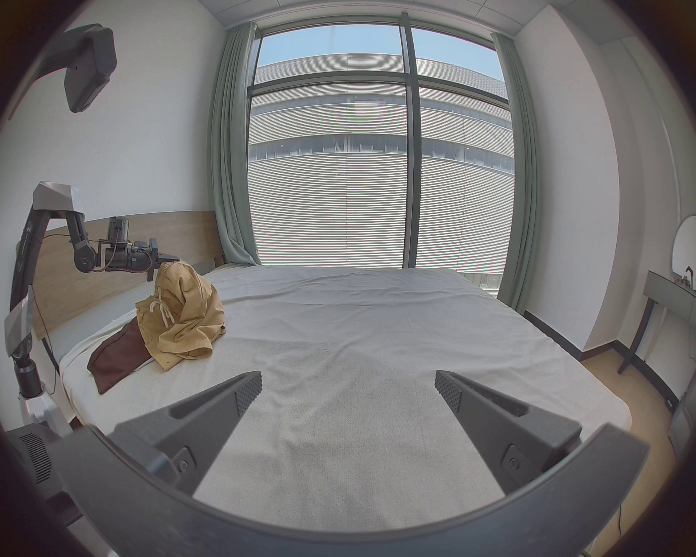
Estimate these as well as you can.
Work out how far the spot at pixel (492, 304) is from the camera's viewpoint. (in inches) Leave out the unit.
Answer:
31.0
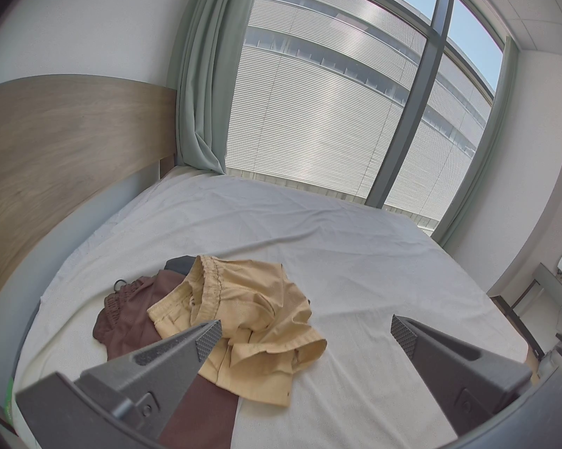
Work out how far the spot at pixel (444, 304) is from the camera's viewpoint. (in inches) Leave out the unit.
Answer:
20.8
